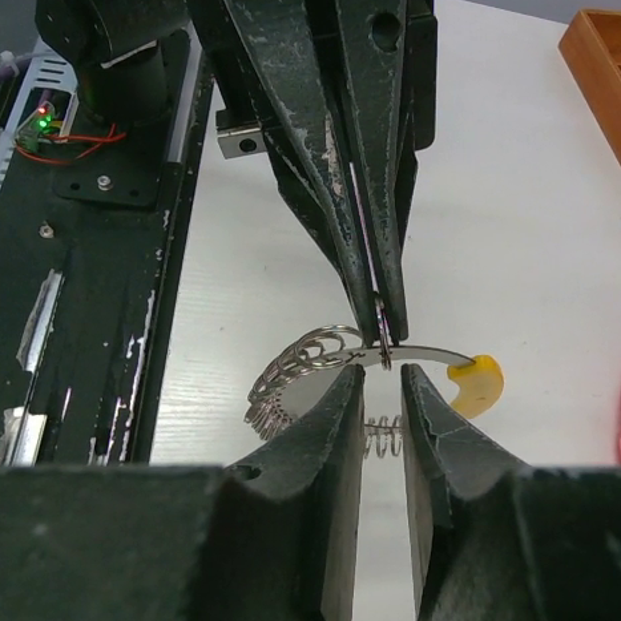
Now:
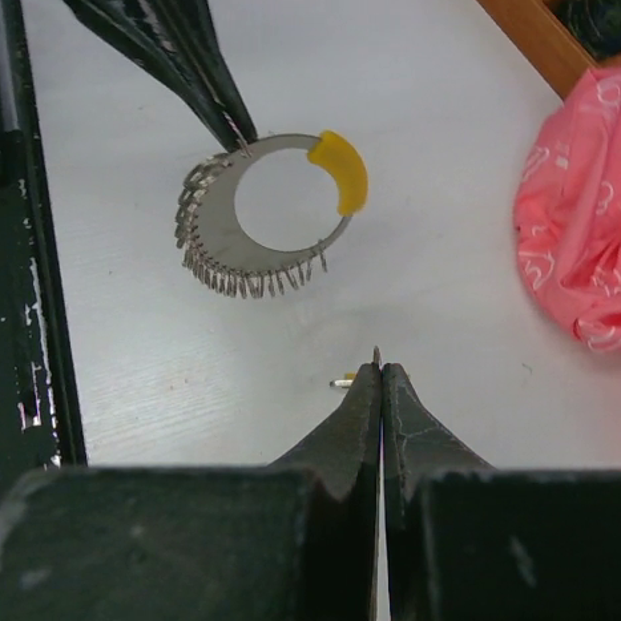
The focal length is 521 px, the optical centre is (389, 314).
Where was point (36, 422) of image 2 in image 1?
[102, 464]
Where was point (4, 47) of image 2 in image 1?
[192, 85]
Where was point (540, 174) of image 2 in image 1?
out of view
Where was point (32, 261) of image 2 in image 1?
[152, 294]
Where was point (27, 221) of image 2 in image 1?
[159, 252]
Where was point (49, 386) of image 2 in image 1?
[128, 429]
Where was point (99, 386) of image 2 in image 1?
[175, 444]
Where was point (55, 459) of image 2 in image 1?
hidden
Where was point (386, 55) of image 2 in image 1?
[532, 197]
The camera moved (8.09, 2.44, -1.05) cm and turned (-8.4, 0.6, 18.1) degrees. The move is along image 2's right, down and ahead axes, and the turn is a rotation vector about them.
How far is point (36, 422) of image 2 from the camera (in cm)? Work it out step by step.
In image 1: (102, 464)
Lens distortion: small
Corrected for the turn = (102, 464) rotated by (8.4, -0.6, -18.1) degrees = (154, 464)
Shift in x = 154 - 36 = 118 px
Pixels from centre = 154 - 389 = -235 px
Depth = (focal length * move right - pixels from centre * move ahead) / shift = (521 * 8.09 - (-235) * (-1.05)) / 118 = (4214.89 - 246.75) / 118 = 3968.14 / 118 = 33.6 cm
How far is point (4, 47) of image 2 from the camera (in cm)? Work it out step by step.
In image 1: (192, 85)
Lens distortion: small
Corrected for the turn = (192, 85) rotated by (8.4, -0.6, -18.1) degrees = (93, 69)
Shift in x = 93 - 4 = 89 px
Pixels from centre = 93 - 389 = -296 px
Depth = (focal length * move right - pixels from centre * move ahead) / shift = (521 * 8.09 - (-296) * (-1.05)) / 89 = (4214.89 - 310.8) / 89 = 3904.09 / 89 = 43.9 cm
